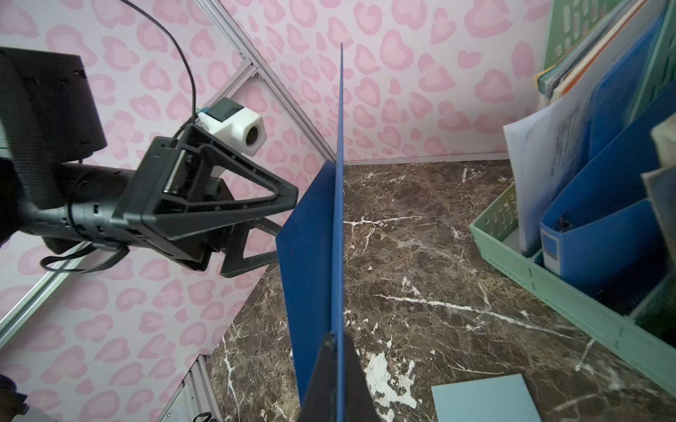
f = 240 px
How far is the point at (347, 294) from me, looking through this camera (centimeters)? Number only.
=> 50.7
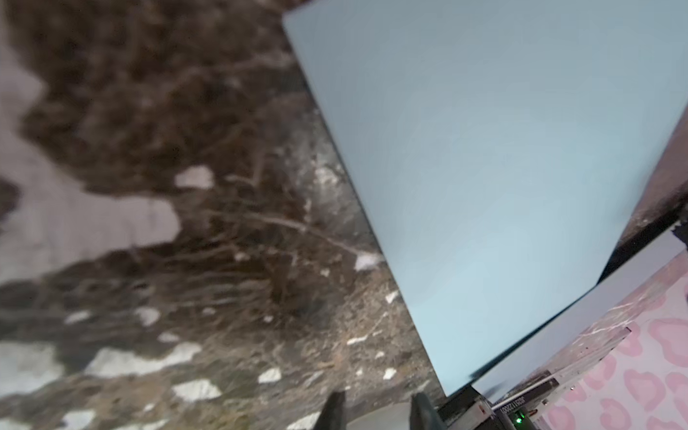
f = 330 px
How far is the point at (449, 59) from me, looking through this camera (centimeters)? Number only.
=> 6.1
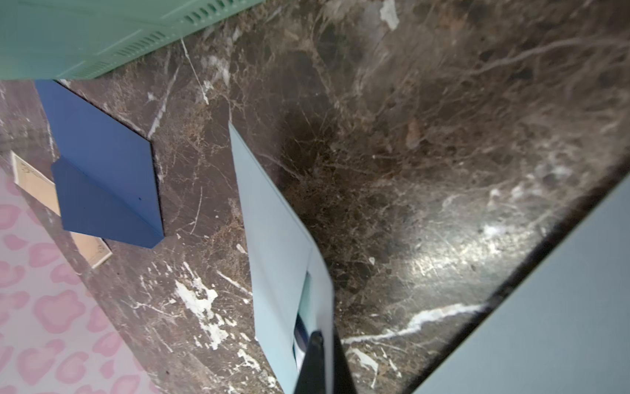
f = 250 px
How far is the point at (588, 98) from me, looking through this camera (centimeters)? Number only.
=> 8.3
